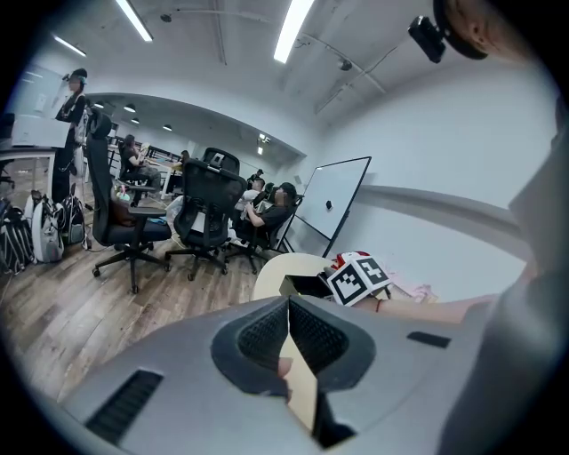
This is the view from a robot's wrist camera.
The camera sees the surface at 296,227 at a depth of 266 cm.
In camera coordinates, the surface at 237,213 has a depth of 135 cm.
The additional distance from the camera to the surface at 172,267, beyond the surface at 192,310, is 26 cm.
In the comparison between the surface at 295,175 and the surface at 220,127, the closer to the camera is the surface at 295,175.
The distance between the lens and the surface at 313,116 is 247 cm.
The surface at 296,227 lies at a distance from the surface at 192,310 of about 218 cm.
